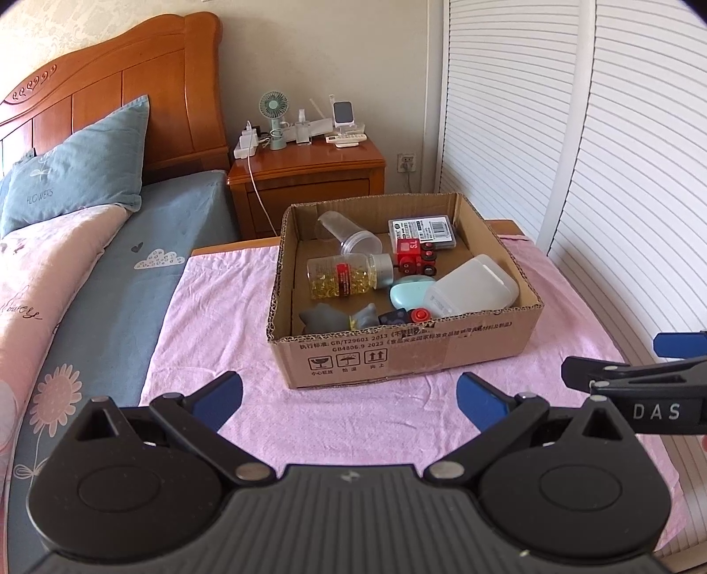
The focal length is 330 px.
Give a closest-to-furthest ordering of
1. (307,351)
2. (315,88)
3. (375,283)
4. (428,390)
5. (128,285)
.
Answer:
(307,351) → (428,390) → (375,283) → (128,285) → (315,88)

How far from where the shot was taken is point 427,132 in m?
1.231

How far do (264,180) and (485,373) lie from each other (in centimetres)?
81.3

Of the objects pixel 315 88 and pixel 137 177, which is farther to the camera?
pixel 315 88

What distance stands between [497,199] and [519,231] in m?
0.487

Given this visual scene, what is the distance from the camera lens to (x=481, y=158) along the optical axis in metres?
0.962

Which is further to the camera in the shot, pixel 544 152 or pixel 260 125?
pixel 260 125

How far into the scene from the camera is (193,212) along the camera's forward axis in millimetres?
773

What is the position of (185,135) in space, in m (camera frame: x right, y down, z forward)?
(-0.551, -0.543, 0.912)

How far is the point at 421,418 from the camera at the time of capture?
278 millimetres

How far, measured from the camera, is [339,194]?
974mm

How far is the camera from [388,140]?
1256 millimetres

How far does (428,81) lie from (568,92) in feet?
2.451

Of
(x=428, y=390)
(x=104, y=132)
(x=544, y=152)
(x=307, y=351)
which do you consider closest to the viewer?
(x=307, y=351)

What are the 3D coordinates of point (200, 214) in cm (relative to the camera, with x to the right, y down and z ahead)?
(-38.1, -21.1, 76.7)

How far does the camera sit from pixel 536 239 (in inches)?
29.77

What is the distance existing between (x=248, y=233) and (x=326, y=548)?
1053 mm

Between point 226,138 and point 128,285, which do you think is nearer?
point 128,285

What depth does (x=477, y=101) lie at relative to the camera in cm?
88.1

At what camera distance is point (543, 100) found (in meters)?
0.575

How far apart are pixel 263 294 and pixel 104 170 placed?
77.6cm

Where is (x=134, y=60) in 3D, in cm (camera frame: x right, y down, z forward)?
(-75.0, -82.4, 73.1)

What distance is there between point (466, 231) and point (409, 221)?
83 millimetres
